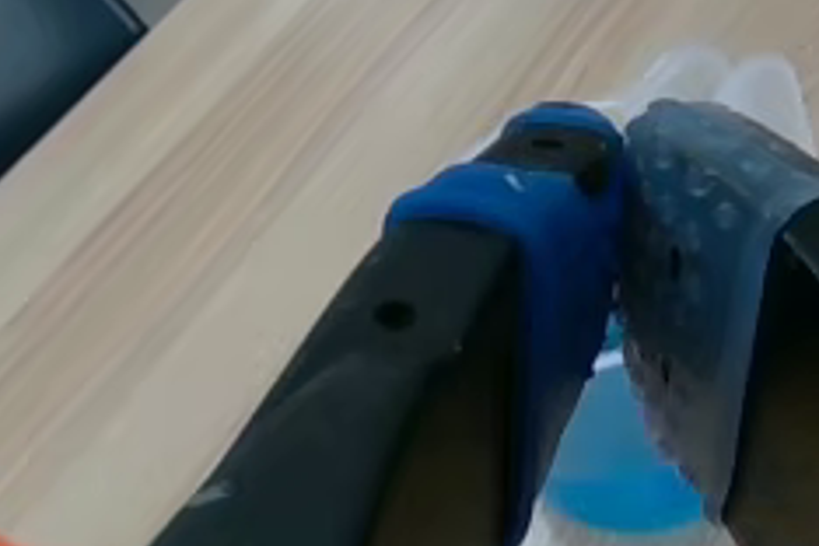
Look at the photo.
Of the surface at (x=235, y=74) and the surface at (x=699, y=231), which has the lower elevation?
The surface at (x=235, y=74)
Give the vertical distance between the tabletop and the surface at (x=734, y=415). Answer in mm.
231 mm
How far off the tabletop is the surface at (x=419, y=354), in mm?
256 mm
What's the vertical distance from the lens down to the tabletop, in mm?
317 mm
